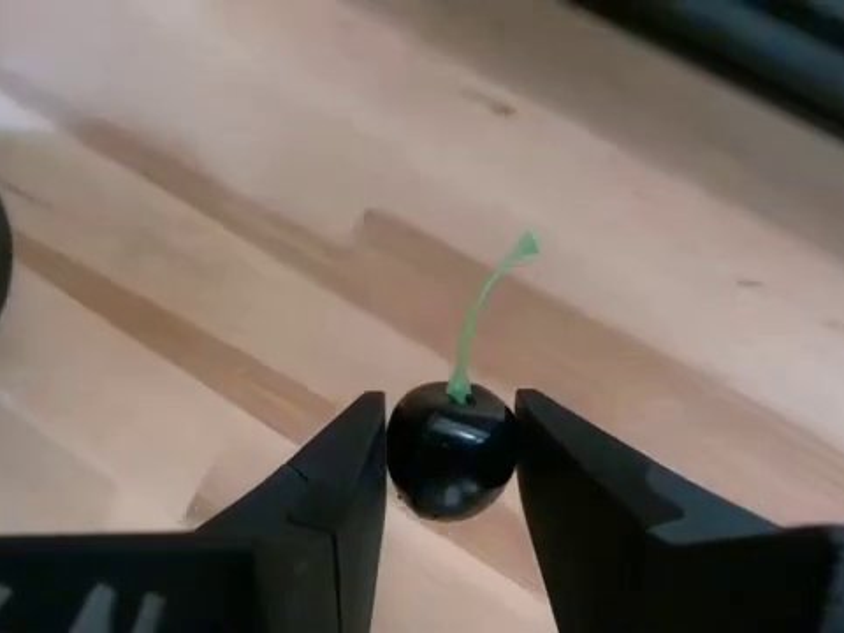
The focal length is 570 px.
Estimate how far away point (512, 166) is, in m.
0.154
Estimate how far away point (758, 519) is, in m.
0.061
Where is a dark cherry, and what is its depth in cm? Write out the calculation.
Pixel: (452, 440)
Opposite edges: (452, 400), (452, 519)
Size in the image = 519 - 400 = 119 px
Real size ≈ 2.1 cm
Distance from the camera = focal length · real size / size in the image = 570 · 2.1 / 119 = 10.1 cm
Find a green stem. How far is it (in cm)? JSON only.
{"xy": [526, 248], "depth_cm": 15.5}
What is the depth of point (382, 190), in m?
0.160
